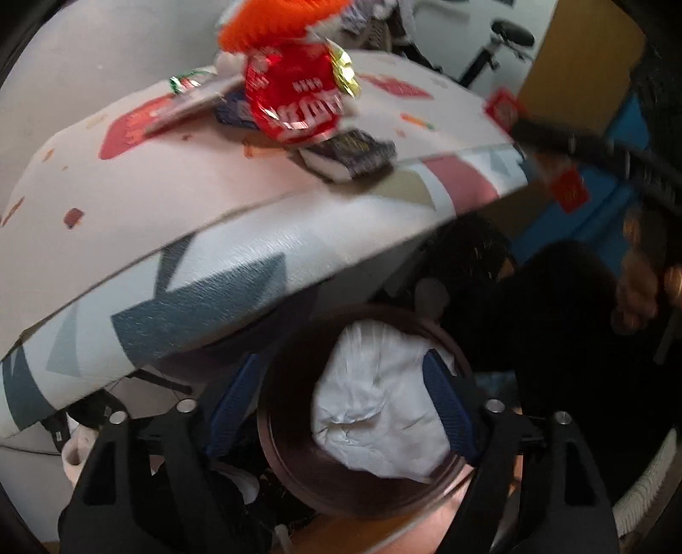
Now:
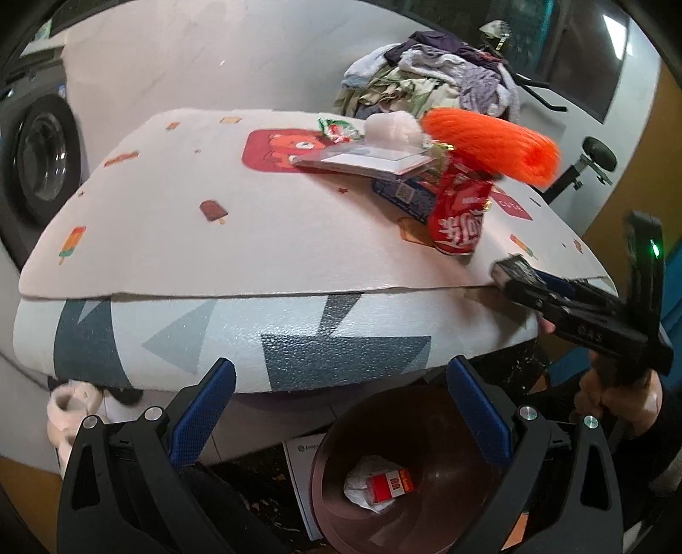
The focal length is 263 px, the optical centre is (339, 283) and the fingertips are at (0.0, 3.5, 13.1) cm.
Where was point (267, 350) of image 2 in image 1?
[118, 330]
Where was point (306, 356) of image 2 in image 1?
[150, 322]
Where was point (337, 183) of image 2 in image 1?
[182, 132]
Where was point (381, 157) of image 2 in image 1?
[215, 86]
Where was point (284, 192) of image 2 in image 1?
[132, 167]
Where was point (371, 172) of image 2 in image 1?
[197, 105]
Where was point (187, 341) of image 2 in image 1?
[67, 349]
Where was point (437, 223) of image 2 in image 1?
[263, 119]
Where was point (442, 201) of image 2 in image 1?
[252, 96]
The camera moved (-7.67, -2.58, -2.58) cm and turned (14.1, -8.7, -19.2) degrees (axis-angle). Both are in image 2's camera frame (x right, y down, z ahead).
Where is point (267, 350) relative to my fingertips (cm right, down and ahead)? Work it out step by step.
Same point in image 1: (118, 330)
Lens distortion: too large to triangulate
Estimated depth ≈ 15.4 cm
Right of the camera ≈ -4.4 cm
Down from the camera ≈ 4.1 cm
Offset = (right, down, depth) - fingertips = (-4.4, 4.1, 15.4) - (0.0, 3.5, 13.1) = (-4.4, 0.6, 2.3) cm
Would the fingertips close on that exact spot? no
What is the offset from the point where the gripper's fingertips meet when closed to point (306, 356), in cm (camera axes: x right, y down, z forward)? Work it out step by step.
Same point in image 1: (150, 322)
Lens distortion: too large to triangulate
Estimated depth ≈ 15.8 cm
Right of the camera = (x - centre x) × depth / focal length = (306 - 339) × 15.8 / 263 = -2.0 cm
Down from the camera = (y - centre y) × depth / focal length = (356 - 283) × 15.8 / 263 = 4.4 cm
Offset = (right, down, depth) - fingertips = (-2.0, 4.4, 15.8) - (0.0, 3.5, 13.1) = (-2.0, 0.9, 2.7) cm
Would the fingertips close on that exact spot? no
